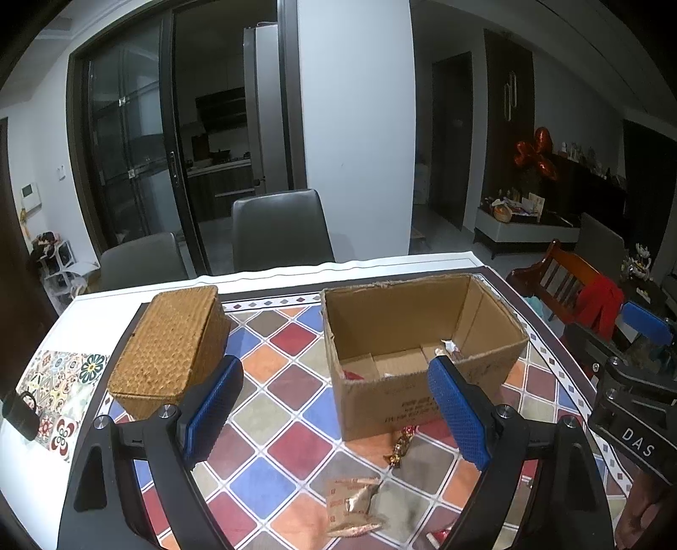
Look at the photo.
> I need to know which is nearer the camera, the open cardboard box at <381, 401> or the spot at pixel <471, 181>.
The open cardboard box at <381, 401>.
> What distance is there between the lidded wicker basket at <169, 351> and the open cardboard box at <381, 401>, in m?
0.310 m.
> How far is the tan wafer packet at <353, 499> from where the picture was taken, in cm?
21.2 cm.
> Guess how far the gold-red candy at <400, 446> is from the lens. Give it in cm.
27.9 cm.
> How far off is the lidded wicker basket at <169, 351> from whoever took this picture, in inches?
12.9 in.
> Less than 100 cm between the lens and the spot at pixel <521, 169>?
No.
